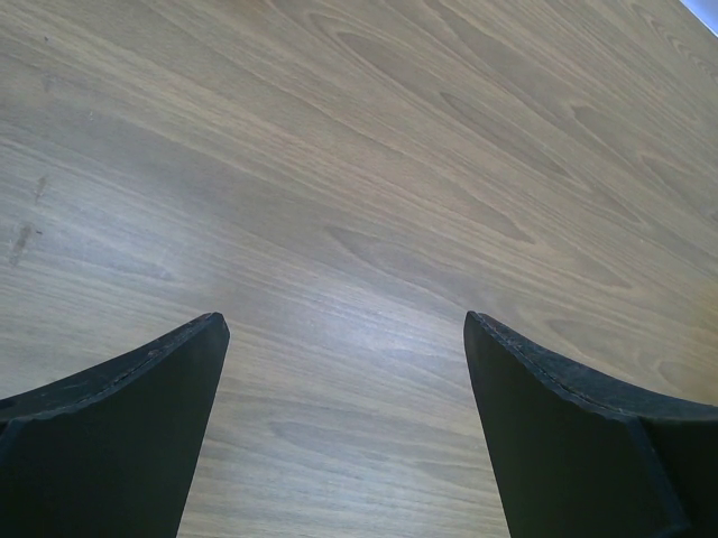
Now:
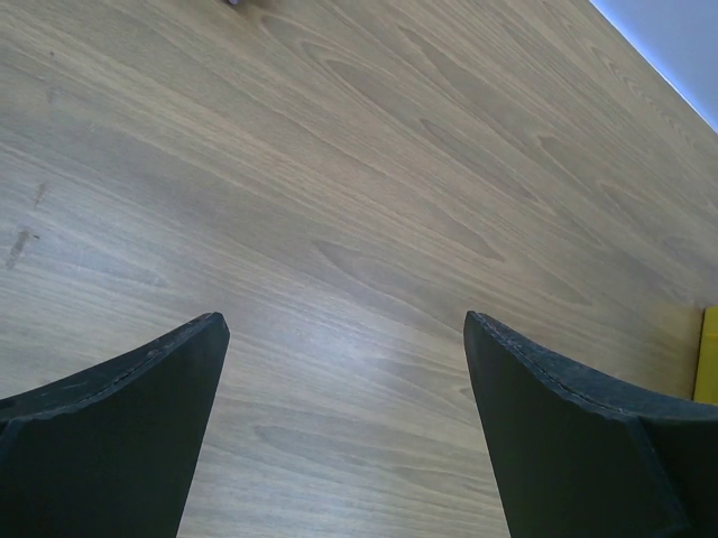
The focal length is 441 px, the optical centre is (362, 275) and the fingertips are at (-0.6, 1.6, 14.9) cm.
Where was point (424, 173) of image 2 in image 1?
[445, 150]
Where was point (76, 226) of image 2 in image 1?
[79, 220]
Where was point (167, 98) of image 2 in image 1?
[168, 81]
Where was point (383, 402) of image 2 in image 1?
[403, 395]
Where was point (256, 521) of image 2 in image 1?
[273, 519]
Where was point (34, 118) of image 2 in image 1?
[31, 108]
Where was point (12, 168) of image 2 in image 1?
[11, 162]
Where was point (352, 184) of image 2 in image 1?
[367, 165]
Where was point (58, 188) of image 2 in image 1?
[59, 181]
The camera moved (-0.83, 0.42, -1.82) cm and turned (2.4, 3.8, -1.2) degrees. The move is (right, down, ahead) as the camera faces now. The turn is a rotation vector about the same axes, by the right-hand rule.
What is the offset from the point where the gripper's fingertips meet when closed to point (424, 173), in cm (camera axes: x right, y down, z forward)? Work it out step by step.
Same point in image 1: (445, 150)
Lens distortion: small
Without the rotation = (445, 150) rotated by (-2.4, -3.8, 1.2) degrees = (417, 172)
Parallax in x = 417 - 424 = -7 px, too small to triangulate
Depth by eye: about 38.2 cm
Right of the camera = (x - centre x) * depth / focal length = (424 - 362) * 38.2 / 441 = 5.4 cm
Down from the camera = (y - centre y) * depth / focal length = (173 - 275) * 38.2 / 441 = -8.8 cm
From the fingertips = (right, down, depth) - fingertips = (5.4, -8.8, 38.2) - (-0.6, 1.6, 14.9) = (6.0, -10.4, 23.3) cm
Between the fingers? no
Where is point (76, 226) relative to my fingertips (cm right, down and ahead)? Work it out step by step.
Same point in image 1: (79, 220)
Lens distortion: small
Without the rotation = (79, 220) rotated by (-2.4, -3.8, 1.2) degrees = (38, 230)
Parallax in x = 38 - 76 = -38 px
Pixels from centre = 38 - 362 = -324 px
Depth = (focal length * move right - pixels from centre * move ahead) / parallax = (441 * (-0.83) - (-324) * (-1.82)) / (-38) = (-366.03 - 589.68) / (-38) = -955.71 / (-38) = 25.2 cm
Right of the camera: about -16.5 cm
Down from the camera: about -2.8 cm
From the fingertips = (right, down, depth) - fingertips = (-16.5, -2.8, 25.2) - (-0.6, 1.6, 14.9) = (-15.9, -4.4, 10.3) cm
Between the fingers? no
